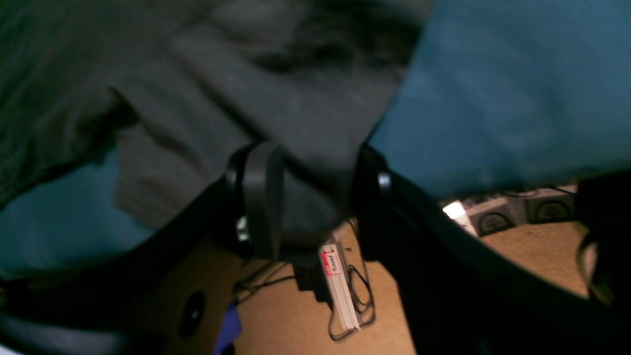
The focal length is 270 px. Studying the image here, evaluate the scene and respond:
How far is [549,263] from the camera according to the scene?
685 millimetres

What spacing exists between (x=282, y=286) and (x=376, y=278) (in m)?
0.364

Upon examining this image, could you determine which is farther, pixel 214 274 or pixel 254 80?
pixel 254 80

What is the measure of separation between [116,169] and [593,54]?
0.252 m

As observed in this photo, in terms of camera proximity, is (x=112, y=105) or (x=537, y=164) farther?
(x=112, y=105)

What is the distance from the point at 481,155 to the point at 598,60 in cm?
4.3

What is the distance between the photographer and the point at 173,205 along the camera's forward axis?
14.6 centimetres

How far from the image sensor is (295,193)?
115mm

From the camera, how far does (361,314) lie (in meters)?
0.893

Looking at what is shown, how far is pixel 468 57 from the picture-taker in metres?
0.099

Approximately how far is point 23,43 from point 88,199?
0.400 ft

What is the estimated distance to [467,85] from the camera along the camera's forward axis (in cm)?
10.0

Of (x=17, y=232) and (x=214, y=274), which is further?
(x=17, y=232)

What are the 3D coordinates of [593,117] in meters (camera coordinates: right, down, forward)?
(0.090, -0.020, 0.087)

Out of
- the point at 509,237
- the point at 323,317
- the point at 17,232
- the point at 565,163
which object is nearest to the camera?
the point at 565,163

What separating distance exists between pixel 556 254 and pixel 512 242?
0.322 feet

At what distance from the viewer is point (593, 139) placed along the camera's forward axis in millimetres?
88

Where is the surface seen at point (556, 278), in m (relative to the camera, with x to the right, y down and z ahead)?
(0.616, 0.258, 0.683)

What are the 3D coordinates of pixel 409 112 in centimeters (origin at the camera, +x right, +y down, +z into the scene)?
(3.8, -2.7, 11.0)

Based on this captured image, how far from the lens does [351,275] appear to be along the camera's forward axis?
89.3 cm

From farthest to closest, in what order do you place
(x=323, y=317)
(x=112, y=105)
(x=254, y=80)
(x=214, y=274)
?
(x=323, y=317) > (x=112, y=105) > (x=254, y=80) > (x=214, y=274)

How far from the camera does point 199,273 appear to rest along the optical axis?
0.066m

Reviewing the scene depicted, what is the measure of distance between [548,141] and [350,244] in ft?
2.740
